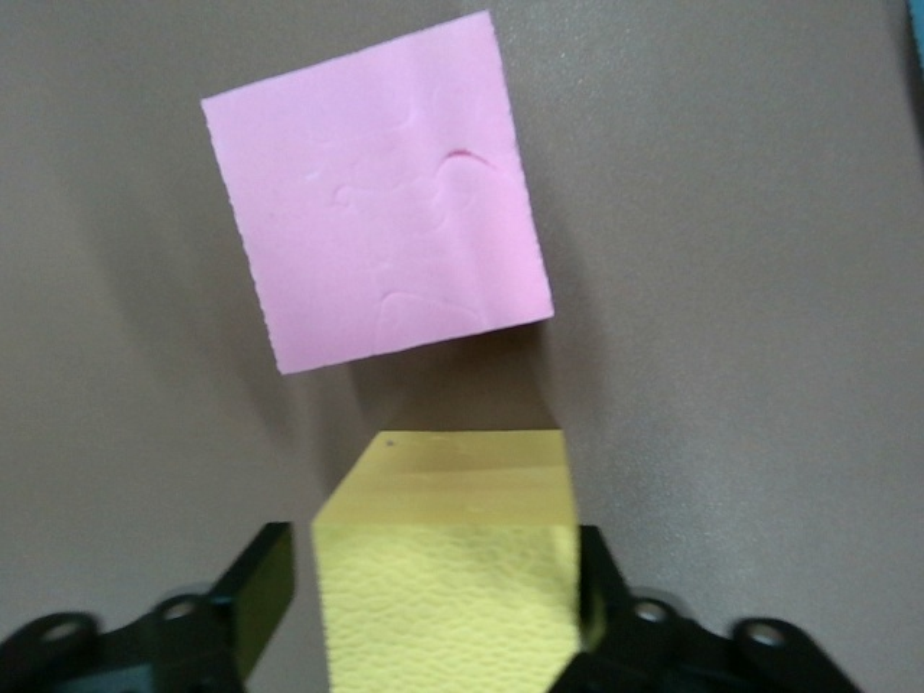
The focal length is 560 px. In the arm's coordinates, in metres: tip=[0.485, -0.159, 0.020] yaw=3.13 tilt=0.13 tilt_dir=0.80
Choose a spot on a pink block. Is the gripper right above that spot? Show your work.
Pink block: pixel (377, 186)
Where the gripper would land: (431, 564)
Offset right in the picture ≈ -0.002 m
Offset up in the picture ≈ 0.103 m
Picture right, in the arm's axes = (cos(yaw), sin(yaw)) = (cos(3.13), sin(3.13)) = (-1.000, 0.012)
Picture up, in the arm's axes = (-sin(yaw), cos(yaw)) = (-0.012, -1.000)
Move = offset right × picture right + offset up × picture up = -0.002 × (-1.000, 0.012) + 0.103 × (-0.012, -1.000) = (0.001, -0.103) m
Goal = tip + move = (0.485, -0.159) + (0.001, -0.103) = (0.486, -0.262) m
Length of the move = √(0.001² + (-0.103)²) = 0.103 m
Lined up (within 0.02 m)? 0.103 ≥ 0.02, so no
